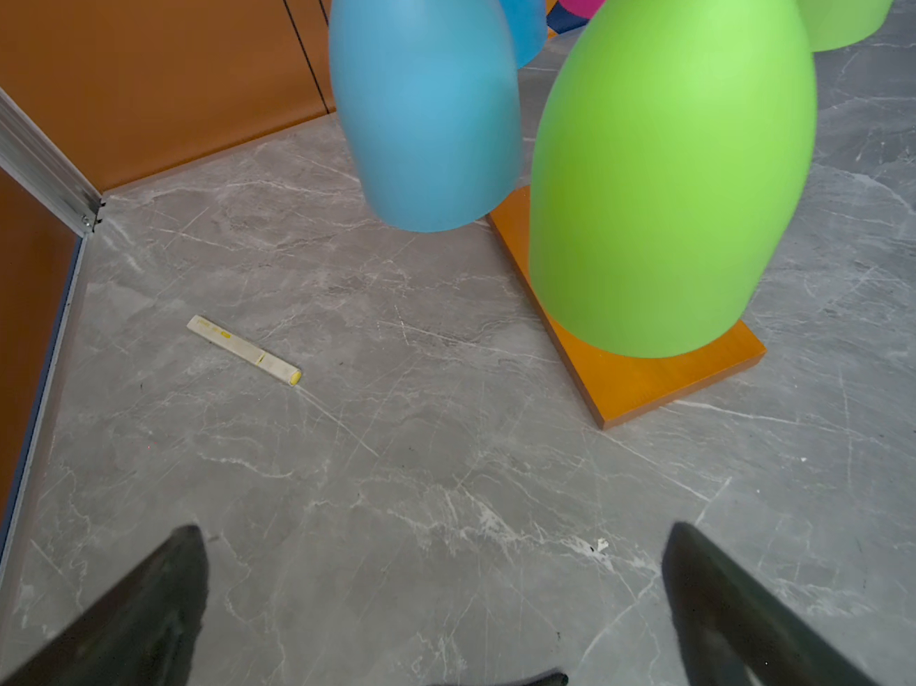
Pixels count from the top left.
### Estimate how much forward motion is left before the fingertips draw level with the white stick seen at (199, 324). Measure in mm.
313 millimetres.

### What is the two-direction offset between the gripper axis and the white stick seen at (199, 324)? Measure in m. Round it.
Left 0.21 metres and down 0.14 metres.

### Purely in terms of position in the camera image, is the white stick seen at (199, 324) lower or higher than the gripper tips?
Higher.

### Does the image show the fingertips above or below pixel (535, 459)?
Below.

